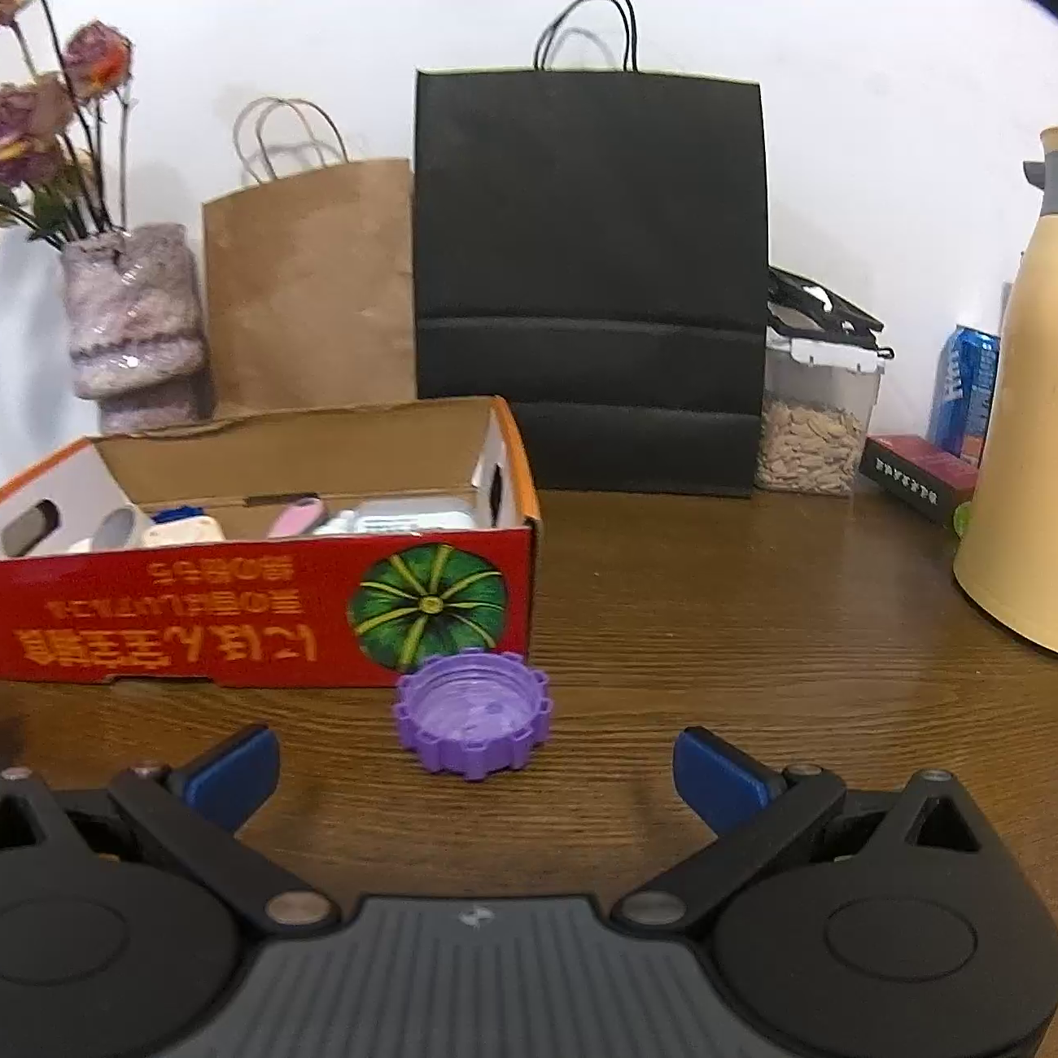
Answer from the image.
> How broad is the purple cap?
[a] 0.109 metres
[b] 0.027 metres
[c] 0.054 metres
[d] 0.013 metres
c
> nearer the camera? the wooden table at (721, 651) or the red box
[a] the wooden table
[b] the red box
b
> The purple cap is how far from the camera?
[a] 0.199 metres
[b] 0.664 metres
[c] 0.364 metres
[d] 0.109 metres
a
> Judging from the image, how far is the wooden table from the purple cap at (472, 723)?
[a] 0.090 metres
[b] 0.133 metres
b
